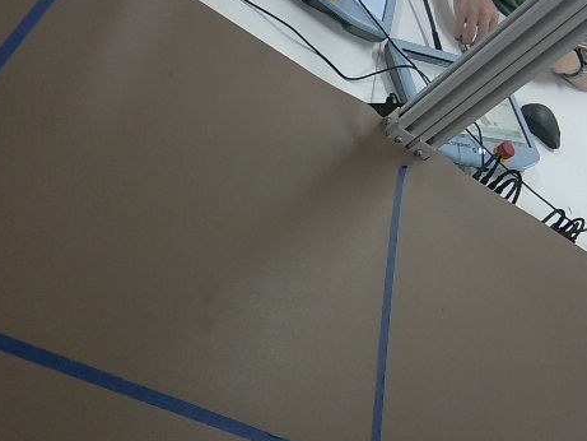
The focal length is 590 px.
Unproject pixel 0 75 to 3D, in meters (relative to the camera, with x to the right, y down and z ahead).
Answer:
(-0.225, -0.112, 0.468)

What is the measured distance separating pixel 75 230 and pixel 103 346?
88mm

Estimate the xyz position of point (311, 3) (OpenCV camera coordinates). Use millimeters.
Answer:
(27, -335, 902)

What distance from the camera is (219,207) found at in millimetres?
524

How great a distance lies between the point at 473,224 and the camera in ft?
2.34

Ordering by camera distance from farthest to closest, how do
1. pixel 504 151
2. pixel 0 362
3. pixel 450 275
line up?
1. pixel 504 151
2. pixel 450 275
3. pixel 0 362

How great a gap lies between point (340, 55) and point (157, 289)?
0.56m

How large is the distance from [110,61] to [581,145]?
1.04 meters

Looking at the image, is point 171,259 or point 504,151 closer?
point 171,259

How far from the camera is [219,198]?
0.53 m

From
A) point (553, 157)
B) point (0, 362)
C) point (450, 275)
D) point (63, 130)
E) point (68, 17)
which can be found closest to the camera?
point (0, 362)

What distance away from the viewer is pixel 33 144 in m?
0.46

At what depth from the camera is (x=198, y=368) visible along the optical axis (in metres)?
0.45

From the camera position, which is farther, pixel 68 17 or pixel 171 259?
pixel 68 17

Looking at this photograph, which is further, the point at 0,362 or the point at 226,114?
the point at 226,114

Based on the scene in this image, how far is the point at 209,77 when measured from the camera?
0.58 m

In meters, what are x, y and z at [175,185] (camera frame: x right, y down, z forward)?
(-0.100, -0.030, 0.509)

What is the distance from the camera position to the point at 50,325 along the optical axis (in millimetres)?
409

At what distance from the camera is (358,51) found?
0.93m

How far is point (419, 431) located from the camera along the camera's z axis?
1.751ft

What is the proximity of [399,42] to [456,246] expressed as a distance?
418 mm

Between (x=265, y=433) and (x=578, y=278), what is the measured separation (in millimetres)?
539
